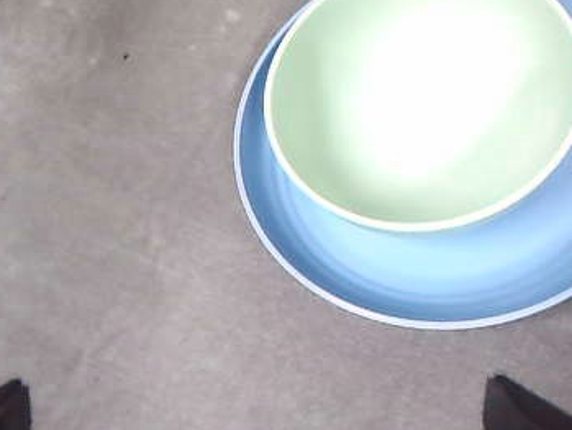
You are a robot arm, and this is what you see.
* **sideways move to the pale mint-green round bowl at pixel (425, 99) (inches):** 3.4 right
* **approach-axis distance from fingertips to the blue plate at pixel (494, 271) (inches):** 7.9
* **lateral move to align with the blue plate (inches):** 4.2 right
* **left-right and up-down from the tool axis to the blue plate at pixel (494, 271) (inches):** 4.2 right, then 2.7 down
